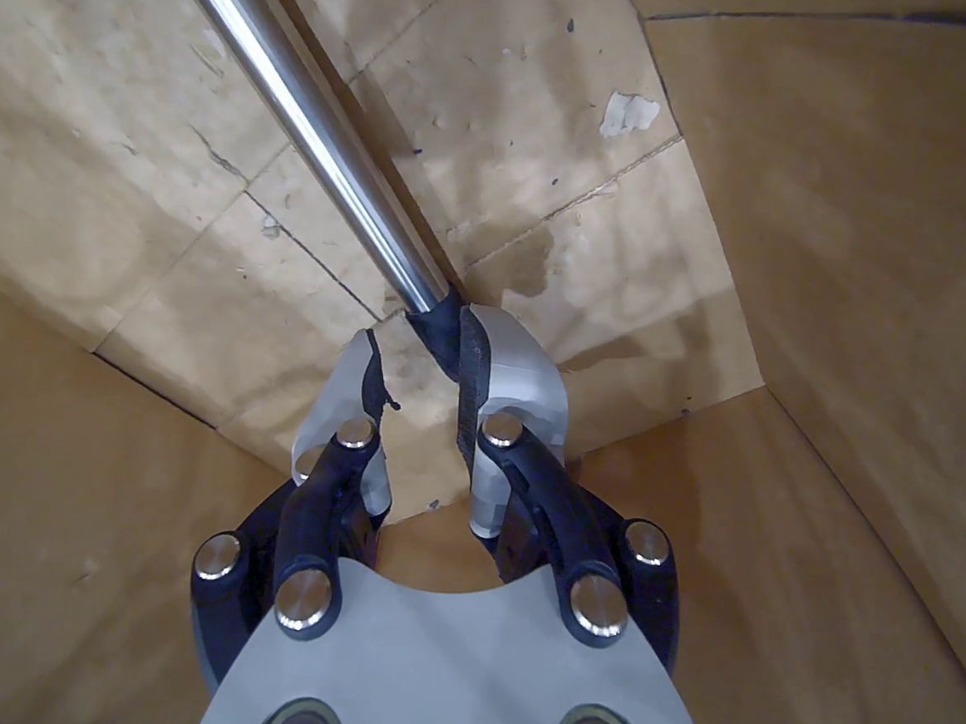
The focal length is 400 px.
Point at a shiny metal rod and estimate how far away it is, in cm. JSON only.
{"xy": [325, 125], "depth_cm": 10.1}
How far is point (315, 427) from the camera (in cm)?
8.8
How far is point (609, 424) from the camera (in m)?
0.182
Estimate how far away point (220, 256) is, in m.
0.133
